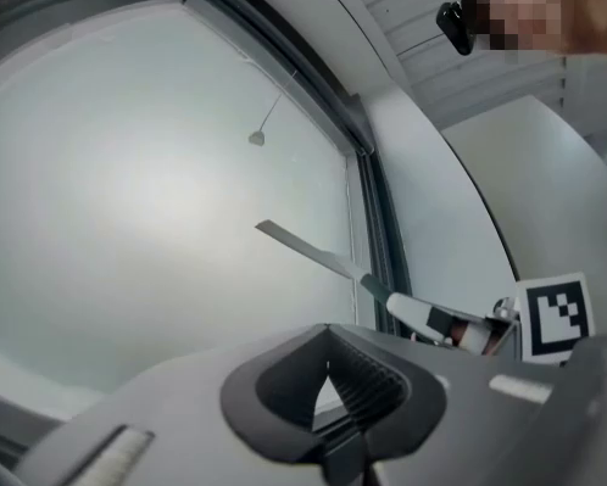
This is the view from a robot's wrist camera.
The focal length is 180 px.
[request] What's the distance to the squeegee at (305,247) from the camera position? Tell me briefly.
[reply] In camera coordinates, the squeegee at (305,247) has a depth of 26.3 cm.
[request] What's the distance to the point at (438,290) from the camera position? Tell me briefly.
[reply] In camera coordinates, the point at (438,290) has a depth of 35.7 cm.
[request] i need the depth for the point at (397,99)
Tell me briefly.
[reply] In camera coordinates, the point at (397,99) has a depth of 71.4 cm.
